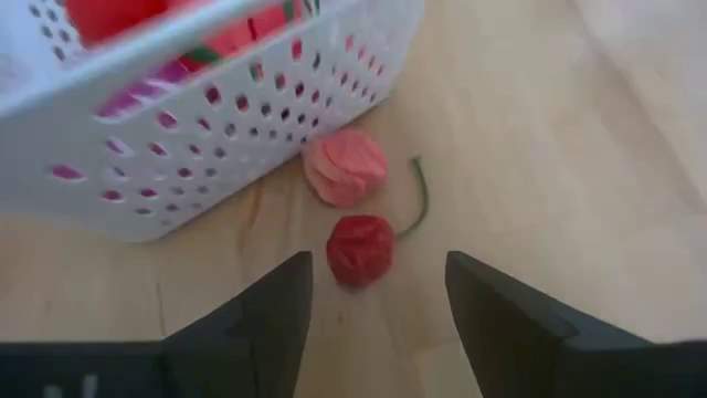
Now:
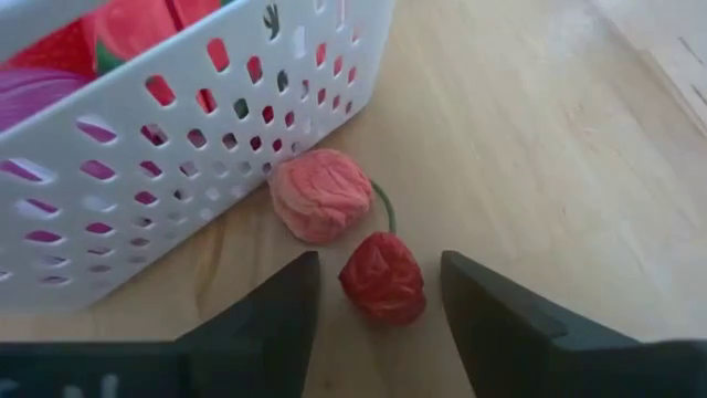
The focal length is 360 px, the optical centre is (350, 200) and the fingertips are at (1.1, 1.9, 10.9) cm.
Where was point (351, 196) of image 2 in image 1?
[372, 168]
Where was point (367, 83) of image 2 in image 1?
[390, 79]
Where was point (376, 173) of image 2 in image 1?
[391, 151]
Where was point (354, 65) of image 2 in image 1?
[382, 64]
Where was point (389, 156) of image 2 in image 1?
[402, 140]
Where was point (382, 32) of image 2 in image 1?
[409, 40]
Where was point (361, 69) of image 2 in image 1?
[387, 68]
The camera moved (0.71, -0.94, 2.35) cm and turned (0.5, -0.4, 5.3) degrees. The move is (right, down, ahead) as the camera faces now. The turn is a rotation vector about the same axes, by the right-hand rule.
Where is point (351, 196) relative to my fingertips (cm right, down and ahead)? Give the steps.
Same point in image 1: (372, 168)
Lens distortion: small
Corrected for the turn = (372, 168) rotated by (-0.5, 0.4, -5.3) degrees = (372, 169)
Parallax in y = 169 - 196 = -27 px
Pixels from centre = 169 - 200 = -31 px
Depth = (focal length * move down - pixels from centre * move ahead) / parallax = (360 * (-0.94) - (-31) * 2.35) / (-27) = (-338.4 - (-72.85)) / (-27) = -265.55 / (-27) = 9.8 cm
Right of the camera = (x - centre x) * depth / focal length = (351 - 350) * 9.8 / 360 = 0.0 cm
Down from the camera = (y - centre y) * depth / focal length = (196 - 200) * 9.8 / 360 = -0.1 cm
Offset = (right, down, depth) - fingertips = (0.0, -0.1, 9.8) - (1.1, 1.9, 10.9) = (-1.1, -2.0, -1.1) cm
If I closed now, would that point be between the fingertips? no
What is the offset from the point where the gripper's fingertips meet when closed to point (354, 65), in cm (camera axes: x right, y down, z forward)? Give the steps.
Same point in image 1: (382, 64)
Lens distortion: small
Corrected for the turn = (382, 64) rotated by (-0.5, 0.4, -5.3) degrees = (372, 65)
Parallax in x = 372 - 354 = 18 px
Pixels from centre = 372 - 350 = 22 px
Depth = (focal length * move right - pixels from centre * move ahead) / parallax = (360 * 0.71 - 22 * 2.35) / 18 = (255.6 - 51.7) / 18 = 203.9 / 18 = 11.3 cm
Right of the camera = (x - centre x) * depth / focal length = (354 - 350) * 11.3 / 360 = 0.1 cm
Down from the camera = (y - centre y) * depth / focal length = (65 - 200) * 11.3 / 360 = -4.2 cm
Offset = (right, down, depth) - fingertips = (0.1, -4.2, 11.3) - (1.1, 1.9, 10.9) = (-1.0, -6.1, 0.4) cm
If I closed now, would that point be between the fingertips? no
